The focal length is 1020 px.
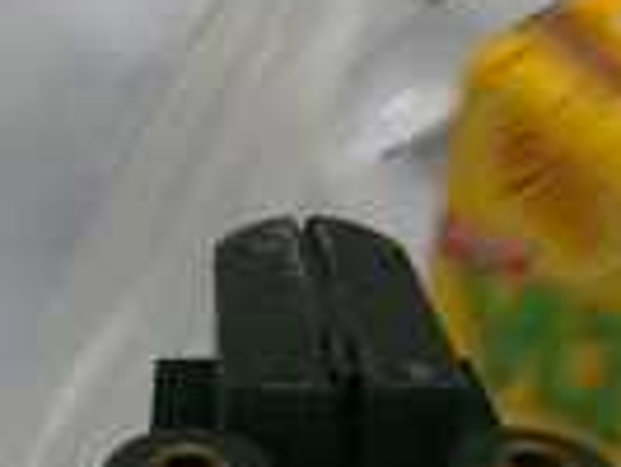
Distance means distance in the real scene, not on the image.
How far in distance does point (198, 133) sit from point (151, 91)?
0.98 inches

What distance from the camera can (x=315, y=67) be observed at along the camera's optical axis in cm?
32.1

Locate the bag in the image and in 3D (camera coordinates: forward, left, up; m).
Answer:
(235,95), at (0.314, 0.024, 0.042)

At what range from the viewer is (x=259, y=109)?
309 millimetres

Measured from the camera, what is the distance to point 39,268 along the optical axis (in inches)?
10.77

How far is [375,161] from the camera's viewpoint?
29.5 centimetres

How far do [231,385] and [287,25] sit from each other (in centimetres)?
26.6

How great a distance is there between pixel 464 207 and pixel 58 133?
0.156 meters

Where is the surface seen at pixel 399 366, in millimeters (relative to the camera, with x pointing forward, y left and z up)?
(82, -7, -11)

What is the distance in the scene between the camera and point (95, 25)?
0.336m

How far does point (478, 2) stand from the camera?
1.115ft

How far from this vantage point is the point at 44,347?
0.258 metres

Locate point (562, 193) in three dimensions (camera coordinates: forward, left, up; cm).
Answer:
(16.7, -4.0, 0.6)

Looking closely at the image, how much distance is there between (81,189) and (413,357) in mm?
222

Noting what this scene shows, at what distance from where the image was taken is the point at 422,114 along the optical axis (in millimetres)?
307
